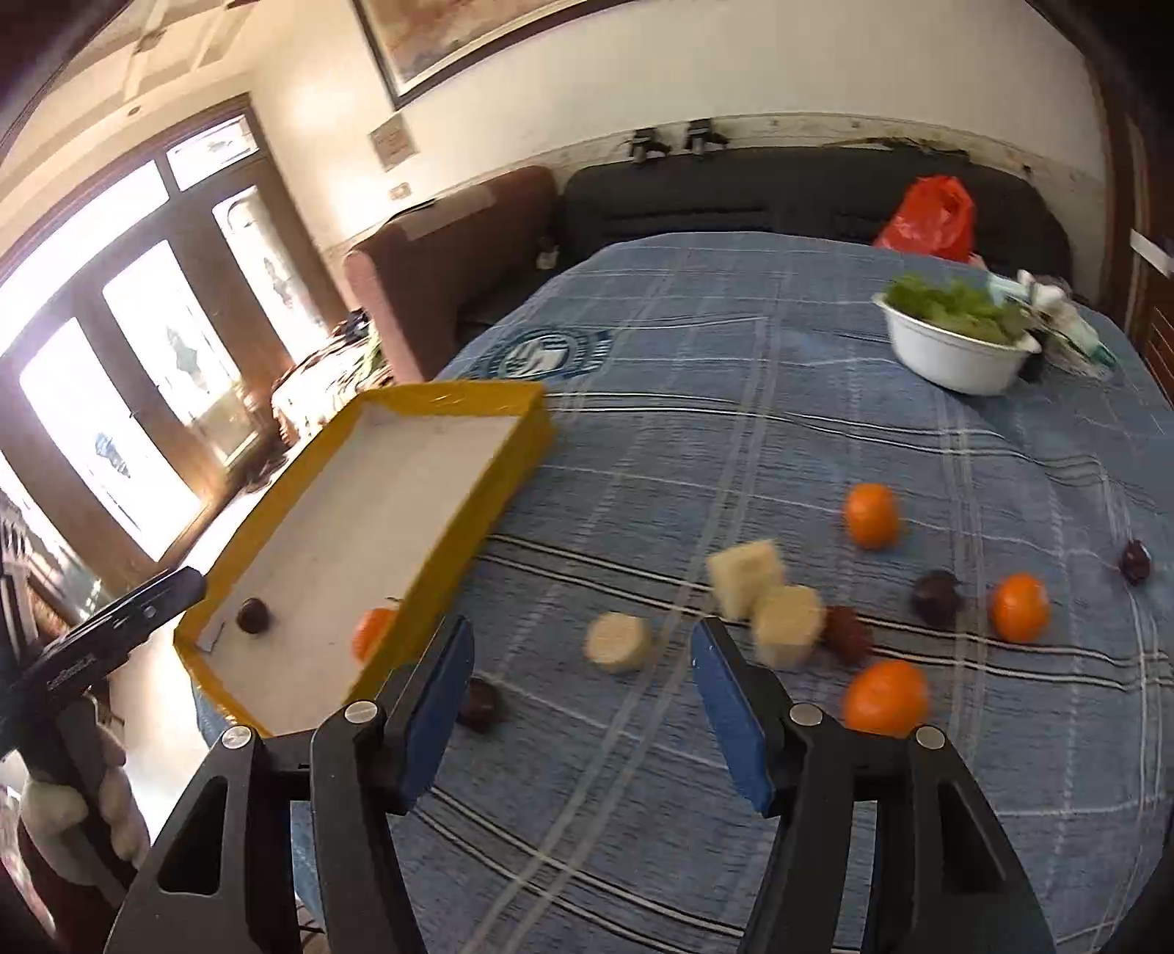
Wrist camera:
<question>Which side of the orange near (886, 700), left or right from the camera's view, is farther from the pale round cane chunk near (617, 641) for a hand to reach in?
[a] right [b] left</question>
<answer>[a]</answer>
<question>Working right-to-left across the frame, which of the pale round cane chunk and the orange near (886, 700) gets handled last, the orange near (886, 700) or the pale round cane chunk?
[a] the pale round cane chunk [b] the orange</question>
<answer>[a]</answer>
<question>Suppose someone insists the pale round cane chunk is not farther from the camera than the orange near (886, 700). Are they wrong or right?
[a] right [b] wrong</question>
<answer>[b]</answer>
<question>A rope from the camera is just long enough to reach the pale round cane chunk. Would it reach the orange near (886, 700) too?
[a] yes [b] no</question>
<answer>[a]</answer>
